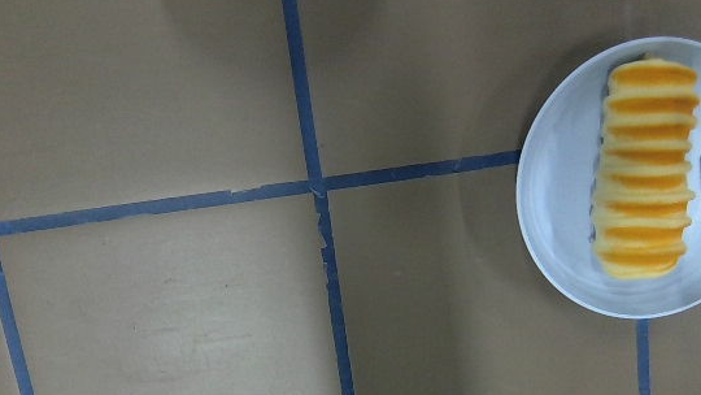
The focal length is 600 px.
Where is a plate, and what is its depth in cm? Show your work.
Pixel: (560, 153)
Endpoints: (639, 39), (639, 317)
Apparent size = 317 − 39 = 278 px
Actual size ≈ 19.9 cm
Distance = focal length × actual size ÷ apparent size = 600 × 19.9 ÷ 278 = 42.9 cm
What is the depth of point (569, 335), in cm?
47.9
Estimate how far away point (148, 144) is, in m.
0.425
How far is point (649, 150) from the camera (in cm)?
40.7
